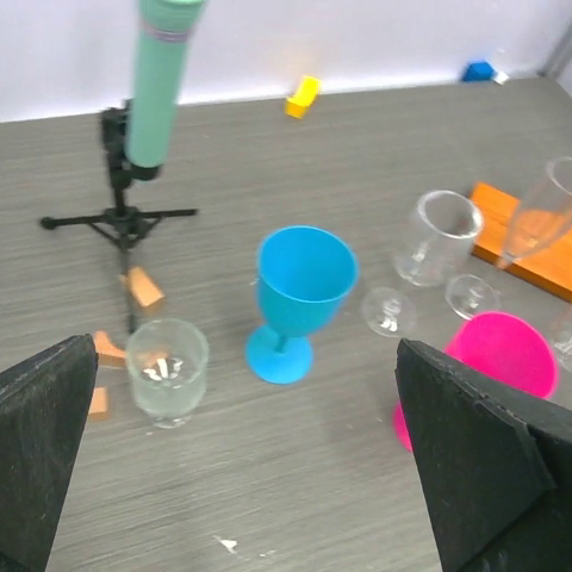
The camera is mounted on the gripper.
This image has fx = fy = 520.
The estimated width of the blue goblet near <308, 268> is 7.1 centimeters.
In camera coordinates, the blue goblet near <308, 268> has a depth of 49.3 centimeters.
